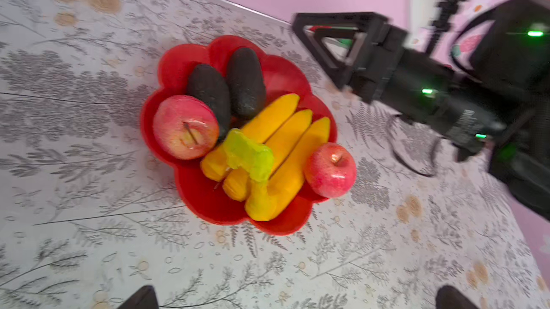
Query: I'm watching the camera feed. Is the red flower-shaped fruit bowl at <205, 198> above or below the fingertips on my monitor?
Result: Above.
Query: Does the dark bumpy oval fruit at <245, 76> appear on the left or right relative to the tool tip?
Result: Left.
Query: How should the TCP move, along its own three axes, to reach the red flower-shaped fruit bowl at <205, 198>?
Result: Left: 3.6 inches, down: 3.6 inches, forward: 6.7 inches.
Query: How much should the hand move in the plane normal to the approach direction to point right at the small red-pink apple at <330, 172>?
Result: Right: 1.5 inches, down: 3.8 inches.
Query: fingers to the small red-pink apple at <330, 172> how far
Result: 9.5 inches.
